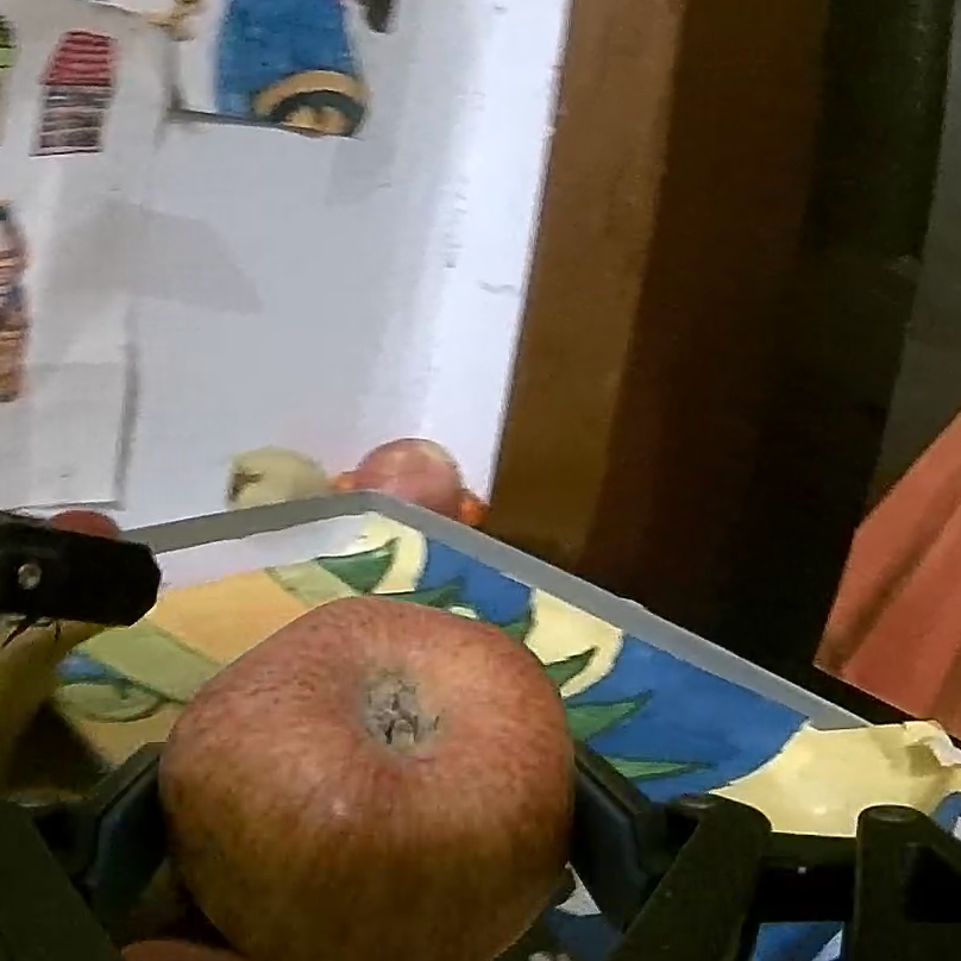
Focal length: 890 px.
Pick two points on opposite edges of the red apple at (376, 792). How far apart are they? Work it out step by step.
True size ≈ 5.4 cm
Endpoints: (166, 812), (572, 775)
Size in pixels = √((572 - 166)² + (812 - 775)²) = 408 px
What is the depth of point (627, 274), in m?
0.474
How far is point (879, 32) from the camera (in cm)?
49.2
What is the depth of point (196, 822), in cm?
10.9
